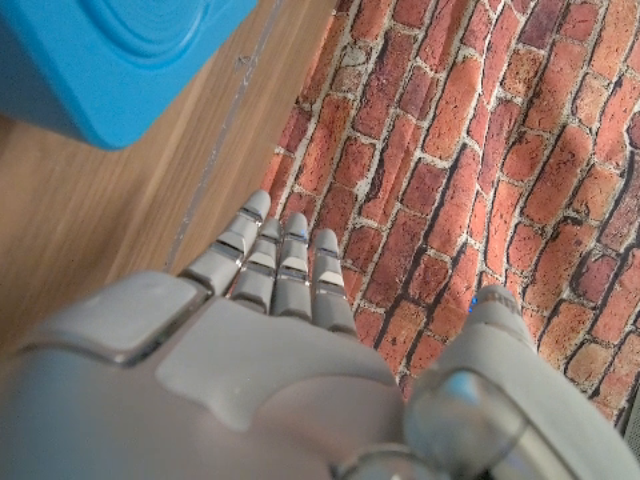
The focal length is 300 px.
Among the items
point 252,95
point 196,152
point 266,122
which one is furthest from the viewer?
point 266,122

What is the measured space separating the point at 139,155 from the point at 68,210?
0.175 ft

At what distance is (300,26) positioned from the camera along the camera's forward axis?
0.421 m

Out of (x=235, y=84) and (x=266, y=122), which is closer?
(x=235, y=84)

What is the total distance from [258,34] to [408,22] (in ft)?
1.329

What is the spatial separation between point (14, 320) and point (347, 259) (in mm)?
486

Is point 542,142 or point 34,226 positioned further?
point 542,142

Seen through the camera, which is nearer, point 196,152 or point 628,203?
point 196,152

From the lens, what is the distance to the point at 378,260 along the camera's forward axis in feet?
1.881

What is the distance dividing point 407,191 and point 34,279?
519mm

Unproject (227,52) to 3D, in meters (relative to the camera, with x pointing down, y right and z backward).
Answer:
(-0.141, -0.075, -0.246)

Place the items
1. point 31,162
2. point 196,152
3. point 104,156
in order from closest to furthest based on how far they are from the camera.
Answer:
point 31,162 → point 104,156 → point 196,152

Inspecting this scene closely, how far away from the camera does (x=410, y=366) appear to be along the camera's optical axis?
60.7cm

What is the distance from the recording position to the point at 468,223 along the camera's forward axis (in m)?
0.554

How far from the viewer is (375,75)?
0.566 meters

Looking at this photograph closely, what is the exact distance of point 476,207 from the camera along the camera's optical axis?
22.39 inches

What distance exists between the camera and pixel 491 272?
1.895 ft

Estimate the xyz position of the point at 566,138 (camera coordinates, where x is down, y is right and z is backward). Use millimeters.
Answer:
(-180, 472, -574)

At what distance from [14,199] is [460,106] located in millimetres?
616

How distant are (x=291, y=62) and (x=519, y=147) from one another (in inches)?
18.83

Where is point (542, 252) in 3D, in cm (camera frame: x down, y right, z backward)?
(2.5, 45.4, -60.5)

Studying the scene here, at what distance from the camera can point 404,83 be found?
561mm

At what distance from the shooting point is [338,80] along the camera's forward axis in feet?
1.884
